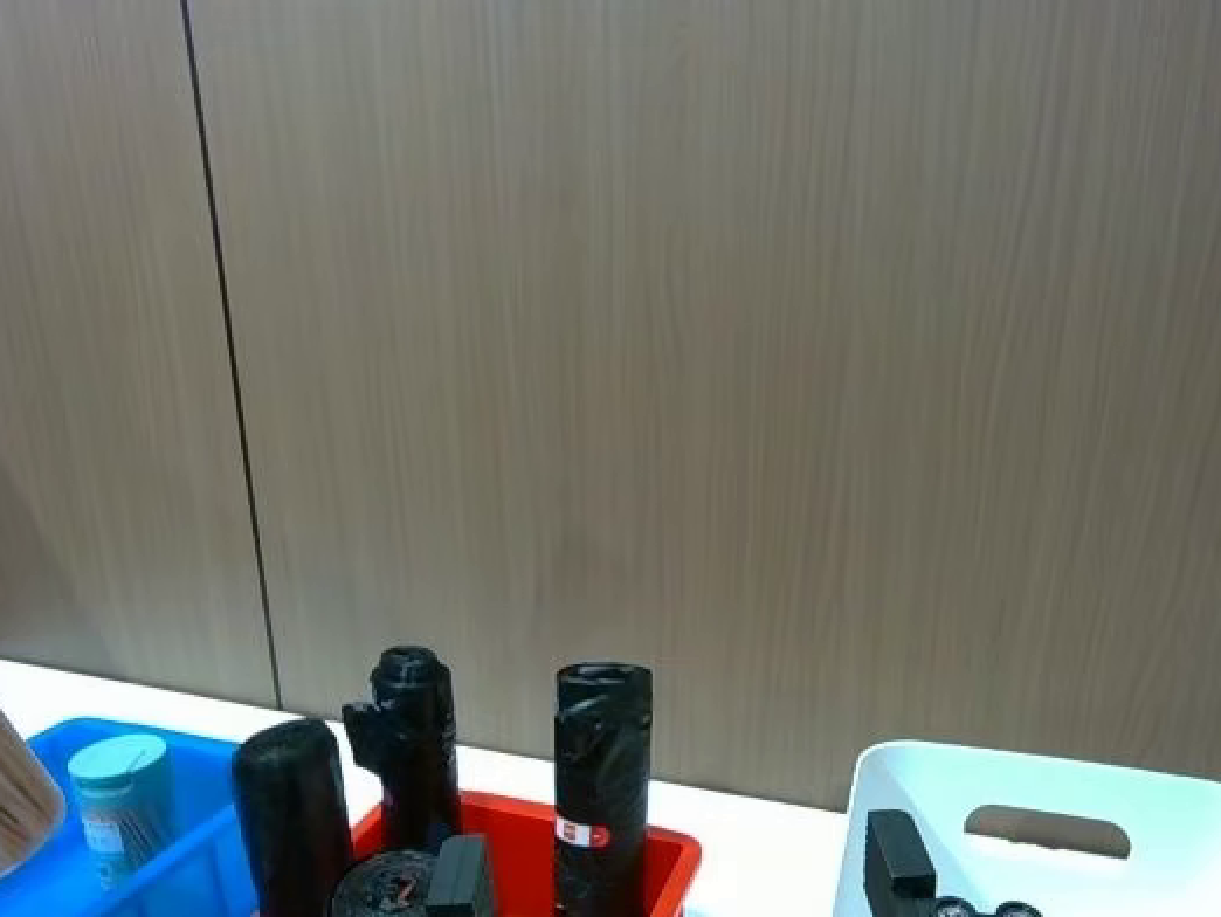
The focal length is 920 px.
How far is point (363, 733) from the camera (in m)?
0.44
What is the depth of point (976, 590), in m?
0.54
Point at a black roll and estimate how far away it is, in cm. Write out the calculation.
Position in the image: (602, 724)
Edge pixels: (557, 830), (644, 830)
Apparent size = 644 - 557 = 87 px
True size ≈ 4.1 cm
Depth = focal length × true size / apparent size = 920 × 4.1 / 87 = 43.4 cm
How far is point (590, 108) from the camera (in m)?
0.53
